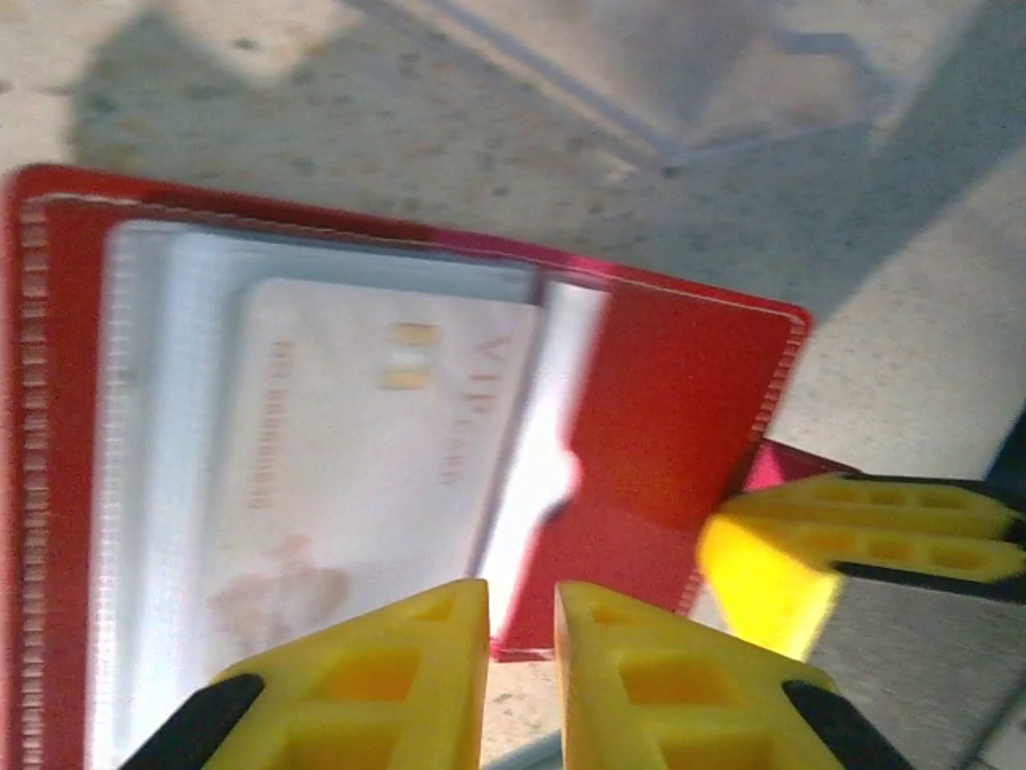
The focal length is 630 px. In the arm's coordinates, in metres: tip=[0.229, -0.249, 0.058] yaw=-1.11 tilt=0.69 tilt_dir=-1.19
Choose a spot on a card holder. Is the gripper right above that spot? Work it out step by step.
Card holder: pixel (672, 417)
Spot straight below the gripper: (407, 499)
Error right in the image ≈ 0.068 m
Error up in the image ≈ -0.006 m, ignoring height (the point only appears above the landing spot because of the viewpoint)
Image right, in the arm's axes = (cos(yaw), sin(yaw)) = (cos(-1.11), sin(-1.11)) = (0.445, -0.896)
Image up, in the arm's axes = (-sin(yaw), cos(yaw)) = (0.896, 0.445)
Move = error right × image right + error up × image up = 0.068 × (0.445, -0.896) + (-0.006) × (0.896, 0.445) = (0.025, -0.064) m
New position = tip + move = (0.229, -0.249) + (0.025, -0.064) = (0.254, -0.313) m
Length of the move = √(0.025² + (-0.064)²) = 0.069 m
Lined up (within 0.02 m)? 0.069 ≥ 0.02, so no
